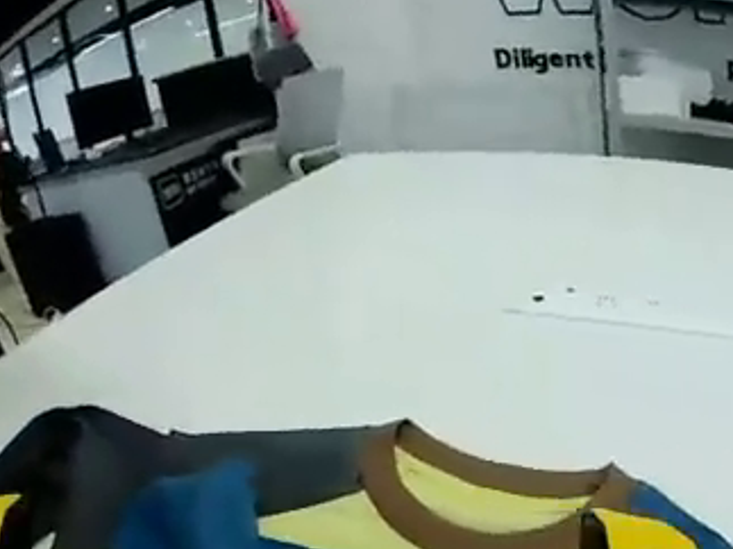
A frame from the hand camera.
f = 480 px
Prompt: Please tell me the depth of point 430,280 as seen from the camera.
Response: About 17.5 inches

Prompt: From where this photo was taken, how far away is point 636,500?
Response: About 7.4 inches

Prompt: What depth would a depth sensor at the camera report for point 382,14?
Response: About 84.4 inches

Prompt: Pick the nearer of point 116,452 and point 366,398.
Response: Point 116,452

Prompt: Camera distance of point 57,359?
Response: About 15.0 inches

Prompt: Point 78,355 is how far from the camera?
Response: About 15.2 inches

